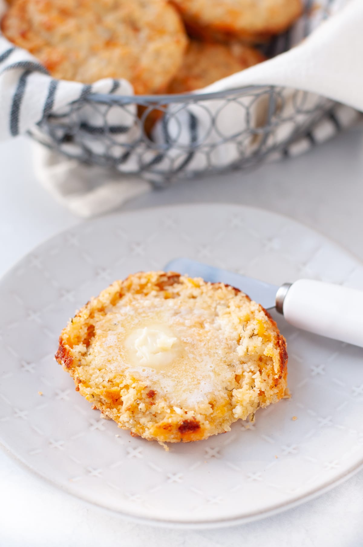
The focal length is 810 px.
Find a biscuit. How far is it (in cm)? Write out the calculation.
Pixel: (174, 355)
Edge pixels: (59, 344), (285, 367)
Apparent span = √((285 − 59)² + (367 − 344)²) = 227 px
True span ≈ 8.7 cm
Distance = focal length × true span / apparent span = 810 × 8.7 / 227 = 31.0 cm
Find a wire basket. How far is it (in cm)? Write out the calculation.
Pixel: (184, 130)
Edge pixels: (33, 136), (332, 107)
Apparent span = √((332 − 33)² + (136 − 107)²) = 300 px
True span ≈ 14.2 cm
Distance = focal length × true span / apparent span = 810 × 14.2 / 300 = 38.3 cm
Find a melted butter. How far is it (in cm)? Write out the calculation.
Pixel: (153, 347)
Edge pixels: (125, 345), (181, 348)
Apparent span = √((181 − 125)² + (348 − 345)²) = 56 px
True span ≈ 2.1 cm
Distance = focal length × true span / apparent span = 810 × 2.1 / 56 = 30.4 cm
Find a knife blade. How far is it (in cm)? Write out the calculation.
Pixel: (227, 279)
Edge pixels: (170, 260), (275, 296)
Apparent span = √((275 − 170)² + (296 − 260)²) = 111 px
True span ≈ 4.8 cm
Distance = focal length × true span / apparent span = 810 × 4.8 / 111 = 35.0 cm
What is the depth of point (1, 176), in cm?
43.6
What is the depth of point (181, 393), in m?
0.297
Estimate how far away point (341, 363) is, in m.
0.317
